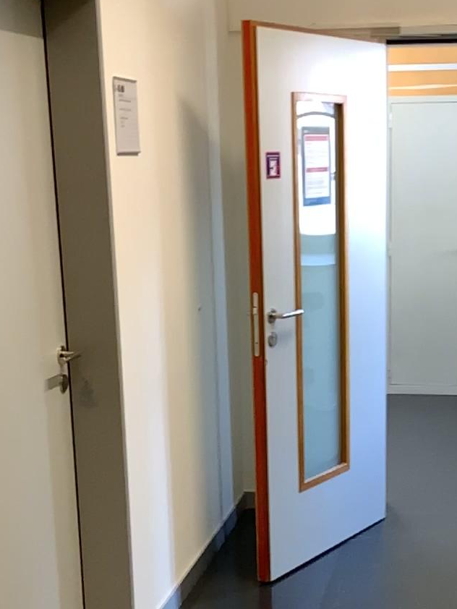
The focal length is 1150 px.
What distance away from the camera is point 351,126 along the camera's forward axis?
463cm

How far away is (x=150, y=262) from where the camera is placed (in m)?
3.83

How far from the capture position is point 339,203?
4.63 meters

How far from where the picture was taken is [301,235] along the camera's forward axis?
171 inches

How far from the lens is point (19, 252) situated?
320 centimetres

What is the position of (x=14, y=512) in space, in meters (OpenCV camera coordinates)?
(-0.58, 0.56, 3.14)

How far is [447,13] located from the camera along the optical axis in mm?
4681

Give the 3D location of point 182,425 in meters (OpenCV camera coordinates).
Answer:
(-0.18, 0.48, 4.62)

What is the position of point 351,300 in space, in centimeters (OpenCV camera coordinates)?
(50, -2, 471)

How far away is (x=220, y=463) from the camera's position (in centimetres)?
485

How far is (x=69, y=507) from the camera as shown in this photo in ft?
11.4

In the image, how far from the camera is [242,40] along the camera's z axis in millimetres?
4688
